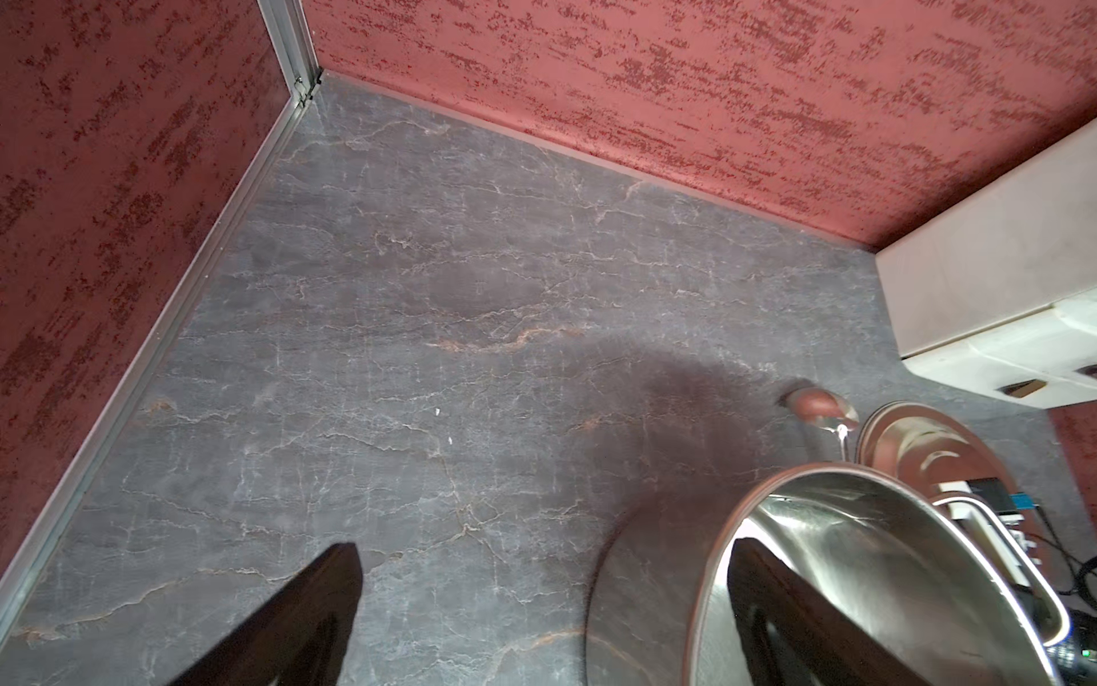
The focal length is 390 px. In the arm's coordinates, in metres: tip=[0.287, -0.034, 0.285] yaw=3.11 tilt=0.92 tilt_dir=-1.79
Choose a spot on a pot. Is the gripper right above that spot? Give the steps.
Pot: at (855, 532)
Spot straight below the gripper: (469, 538)
Offset right in the image ≈ 0.315 m
Offset up in the image ≈ 0.004 m
Image right, in the arm's axes = (cos(yaw), sin(yaw)) = (cos(3.11), sin(3.11)) = (-1.000, 0.032)
Image up, in the arm's axes = (-sin(yaw), cos(yaw)) = (-0.032, -1.000)
Move = offset right * image right + offset up * image up = 0.315 * (-1.000, 0.032) + 0.004 * (-0.032, -1.000) = (-0.315, 0.006) m
Goal = tip + move = (0.287, -0.034) + (-0.315, 0.006) = (-0.028, -0.028) m
Distance to move = sqrt((-0.315)^2 + 0.006^2) = 0.315 m
Lined up (within 0.02 m)? 0.315 >= 0.02, so no
